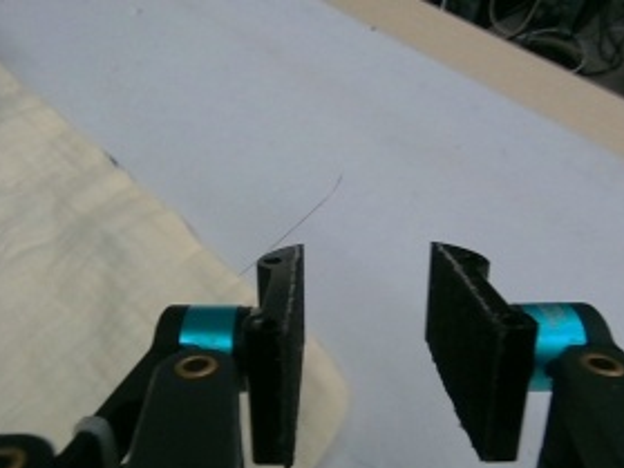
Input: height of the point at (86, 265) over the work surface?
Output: 0 millimetres
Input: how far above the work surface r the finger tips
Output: 72 millimetres
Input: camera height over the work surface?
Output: 171 millimetres
